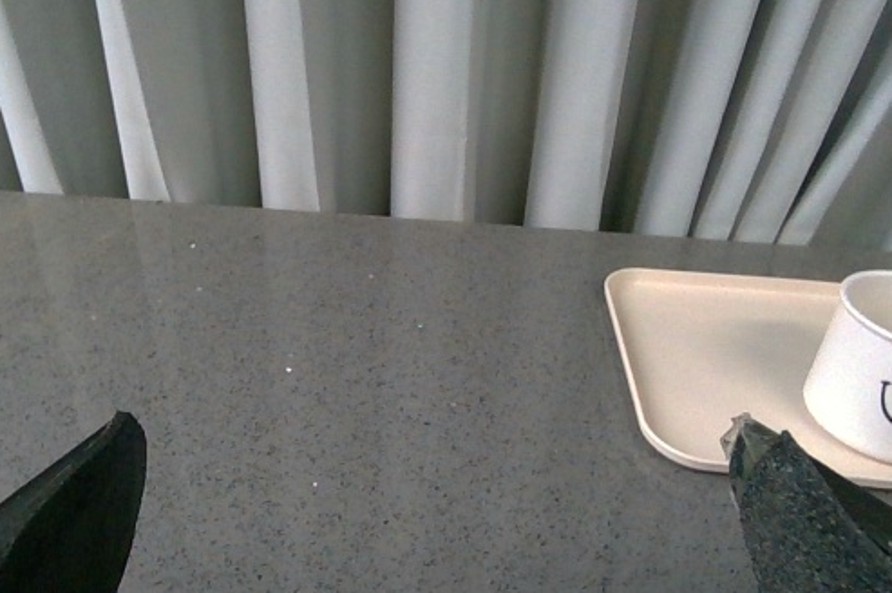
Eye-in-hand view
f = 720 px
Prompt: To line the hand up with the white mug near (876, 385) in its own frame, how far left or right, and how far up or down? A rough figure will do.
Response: right 28 centimetres, down 18 centimetres

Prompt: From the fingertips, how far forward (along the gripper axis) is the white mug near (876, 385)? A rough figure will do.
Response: 24 centimetres

